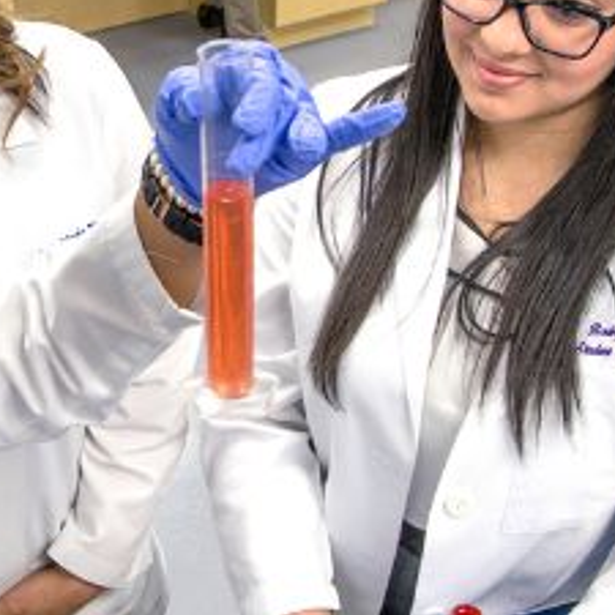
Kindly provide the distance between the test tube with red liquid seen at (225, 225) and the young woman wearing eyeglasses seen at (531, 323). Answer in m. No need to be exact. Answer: 0.27 m
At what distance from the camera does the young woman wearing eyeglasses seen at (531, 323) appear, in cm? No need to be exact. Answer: 124 cm
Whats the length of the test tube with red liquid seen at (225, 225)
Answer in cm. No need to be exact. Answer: 20 cm
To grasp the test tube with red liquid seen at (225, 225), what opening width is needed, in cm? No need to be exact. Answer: 3 cm
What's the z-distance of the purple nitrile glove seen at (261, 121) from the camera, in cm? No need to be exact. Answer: 104 cm
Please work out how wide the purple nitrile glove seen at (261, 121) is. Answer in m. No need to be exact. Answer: 0.08 m
